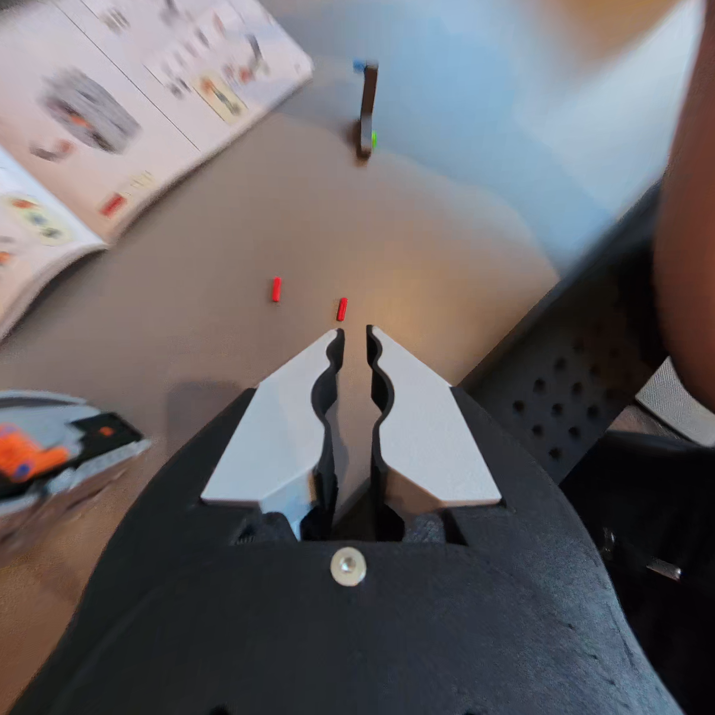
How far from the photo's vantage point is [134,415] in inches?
7.54

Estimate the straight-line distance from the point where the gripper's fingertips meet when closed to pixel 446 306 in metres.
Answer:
0.10

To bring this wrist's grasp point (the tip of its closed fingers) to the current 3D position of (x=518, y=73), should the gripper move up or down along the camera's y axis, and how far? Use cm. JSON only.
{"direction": "up", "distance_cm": 20.5}

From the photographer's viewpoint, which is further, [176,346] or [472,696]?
[176,346]

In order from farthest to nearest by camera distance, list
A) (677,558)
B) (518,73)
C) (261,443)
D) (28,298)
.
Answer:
(518,73) → (677,558) → (28,298) → (261,443)

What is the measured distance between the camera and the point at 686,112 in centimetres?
16.0

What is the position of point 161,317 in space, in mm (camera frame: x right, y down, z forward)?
(-127, -26, 195)

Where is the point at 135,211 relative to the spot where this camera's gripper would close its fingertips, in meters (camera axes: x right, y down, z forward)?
(-0.138, -0.076, 0.034)

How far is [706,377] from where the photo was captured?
7.85 inches

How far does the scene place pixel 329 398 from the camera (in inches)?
4.35

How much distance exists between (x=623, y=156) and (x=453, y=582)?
346 millimetres

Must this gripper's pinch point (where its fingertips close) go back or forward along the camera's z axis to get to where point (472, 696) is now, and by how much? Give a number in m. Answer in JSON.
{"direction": "back", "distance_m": 0.115}

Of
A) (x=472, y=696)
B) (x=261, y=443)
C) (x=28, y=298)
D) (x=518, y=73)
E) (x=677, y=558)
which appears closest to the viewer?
(x=472, y=696)

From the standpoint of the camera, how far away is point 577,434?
212mm

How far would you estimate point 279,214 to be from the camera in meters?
0.21

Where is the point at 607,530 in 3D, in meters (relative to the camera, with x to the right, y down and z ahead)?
(0.189, 0.130, 0.226)

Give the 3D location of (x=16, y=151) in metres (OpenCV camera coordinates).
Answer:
(-0.203, -0.123, 0.179)

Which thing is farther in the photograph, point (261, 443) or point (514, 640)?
point (261, 443)

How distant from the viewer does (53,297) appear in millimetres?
186

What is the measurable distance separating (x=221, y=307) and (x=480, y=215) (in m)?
0.20

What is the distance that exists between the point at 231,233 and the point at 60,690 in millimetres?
210

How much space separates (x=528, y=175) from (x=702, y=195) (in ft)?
0.34

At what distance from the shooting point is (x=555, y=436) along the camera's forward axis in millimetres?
210

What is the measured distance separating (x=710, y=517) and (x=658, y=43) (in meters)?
0.37

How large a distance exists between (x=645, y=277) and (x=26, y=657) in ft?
1.56

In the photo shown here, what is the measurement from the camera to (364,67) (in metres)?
0.19

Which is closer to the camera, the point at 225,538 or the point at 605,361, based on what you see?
the point at 225,538
